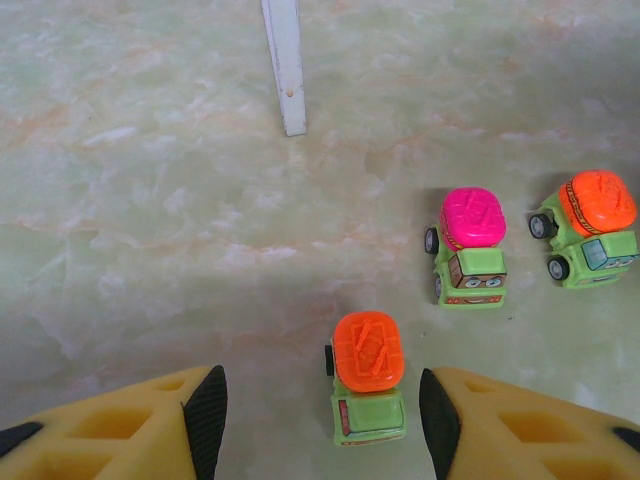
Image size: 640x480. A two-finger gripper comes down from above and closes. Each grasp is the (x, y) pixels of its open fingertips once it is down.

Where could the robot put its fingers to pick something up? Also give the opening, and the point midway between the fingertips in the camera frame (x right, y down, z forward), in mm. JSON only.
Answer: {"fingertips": [[304, 386], [420, 375]], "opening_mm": 49, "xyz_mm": [18, 60, 165]}

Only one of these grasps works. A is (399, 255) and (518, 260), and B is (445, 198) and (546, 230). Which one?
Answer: A

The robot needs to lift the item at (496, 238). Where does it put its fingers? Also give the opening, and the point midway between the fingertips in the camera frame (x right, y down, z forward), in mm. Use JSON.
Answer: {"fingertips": [[409, 259], [510, 255]], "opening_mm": 50, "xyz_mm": [67, 9, 188]}

